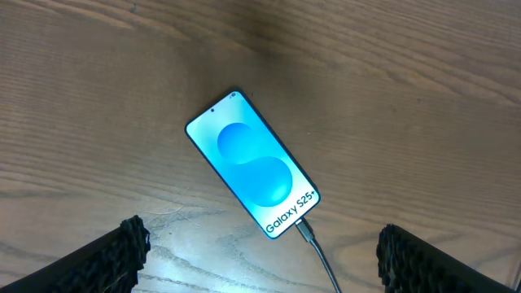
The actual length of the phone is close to 16 cm.
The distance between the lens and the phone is 28 cm.
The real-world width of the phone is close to 7 cm.
